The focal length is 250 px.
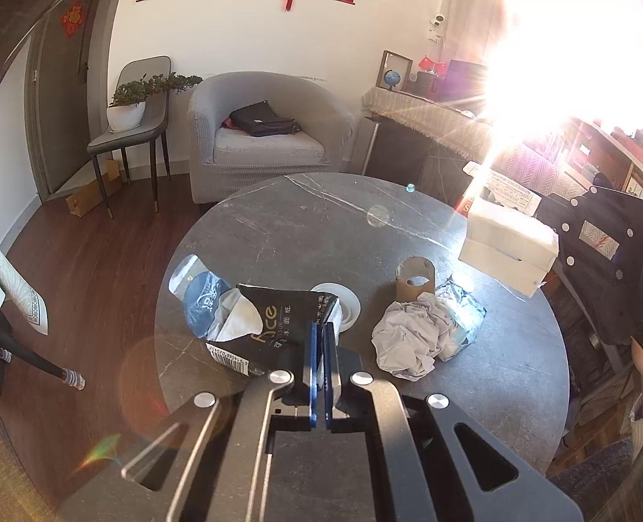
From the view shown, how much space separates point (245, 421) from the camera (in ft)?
0.188

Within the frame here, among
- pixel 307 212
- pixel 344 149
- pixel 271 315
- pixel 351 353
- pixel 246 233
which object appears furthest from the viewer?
pixel 344 149

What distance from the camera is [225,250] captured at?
21.2 centimetres

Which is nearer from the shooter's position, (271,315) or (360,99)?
(271,315)

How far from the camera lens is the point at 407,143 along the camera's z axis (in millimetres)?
1395

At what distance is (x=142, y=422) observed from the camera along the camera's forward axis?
42.4cm

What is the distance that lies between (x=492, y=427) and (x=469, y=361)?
64 millimetres

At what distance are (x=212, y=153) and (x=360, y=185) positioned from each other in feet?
2.419

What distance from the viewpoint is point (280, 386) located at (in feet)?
0.245

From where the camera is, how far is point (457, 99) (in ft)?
3.852

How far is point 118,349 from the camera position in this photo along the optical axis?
0.543m

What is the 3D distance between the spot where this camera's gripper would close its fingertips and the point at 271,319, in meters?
0.030

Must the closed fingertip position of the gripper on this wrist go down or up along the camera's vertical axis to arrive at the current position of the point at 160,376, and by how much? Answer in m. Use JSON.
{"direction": "down", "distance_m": 0.035}

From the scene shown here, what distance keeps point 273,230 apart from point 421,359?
182 millimetres

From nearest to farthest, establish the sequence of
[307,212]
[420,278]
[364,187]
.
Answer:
[420,278] < [307,212] < [364,187]

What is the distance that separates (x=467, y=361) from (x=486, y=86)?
5.403 ft

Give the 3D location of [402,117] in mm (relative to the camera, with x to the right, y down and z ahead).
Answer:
(459, -822, 1133)

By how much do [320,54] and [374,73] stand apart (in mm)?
396

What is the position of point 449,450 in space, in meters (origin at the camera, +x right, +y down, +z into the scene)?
(0.033, 0.047, 0.043)

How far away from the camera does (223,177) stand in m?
0.910

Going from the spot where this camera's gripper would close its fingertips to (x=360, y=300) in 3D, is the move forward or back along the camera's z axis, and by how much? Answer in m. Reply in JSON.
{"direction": "forward", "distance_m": 0.070}

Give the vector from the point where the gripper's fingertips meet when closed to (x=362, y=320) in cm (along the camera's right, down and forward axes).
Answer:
(3.4, 0.7, 5.5)

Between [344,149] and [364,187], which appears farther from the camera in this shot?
[344,149]

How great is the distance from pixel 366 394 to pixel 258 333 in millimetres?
85

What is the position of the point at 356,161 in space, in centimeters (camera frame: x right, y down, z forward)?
(25.3, -71.1, 156.7)

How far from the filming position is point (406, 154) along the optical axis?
1456 mm

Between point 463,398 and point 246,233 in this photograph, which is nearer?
point 463,398
